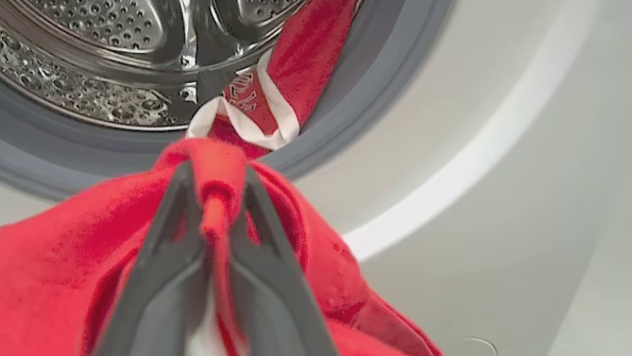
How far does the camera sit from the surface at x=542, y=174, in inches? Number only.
13.0
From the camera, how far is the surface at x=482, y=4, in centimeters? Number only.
26.0
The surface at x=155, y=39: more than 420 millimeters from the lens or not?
Yes.
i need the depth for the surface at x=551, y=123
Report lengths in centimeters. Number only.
30.0
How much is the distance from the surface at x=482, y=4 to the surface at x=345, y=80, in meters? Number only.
0.075
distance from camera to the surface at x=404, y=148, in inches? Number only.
12.3
